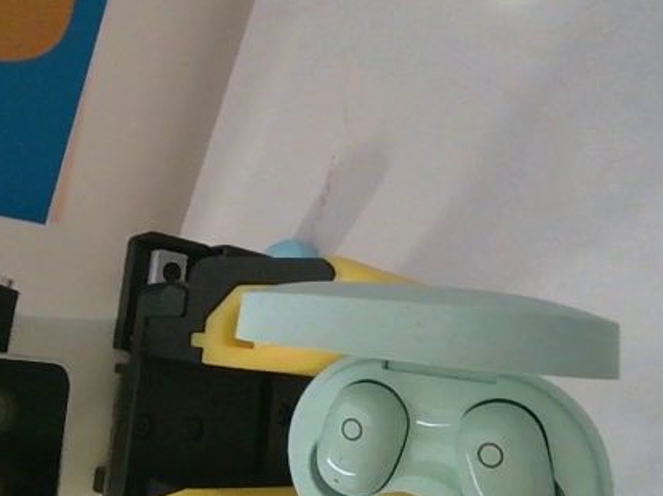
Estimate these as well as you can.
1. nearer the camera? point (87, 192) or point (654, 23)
That would be point (654, 23).
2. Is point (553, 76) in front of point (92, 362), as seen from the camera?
no
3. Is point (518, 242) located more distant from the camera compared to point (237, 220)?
no
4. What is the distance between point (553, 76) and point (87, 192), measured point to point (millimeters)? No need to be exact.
~485 millimeters
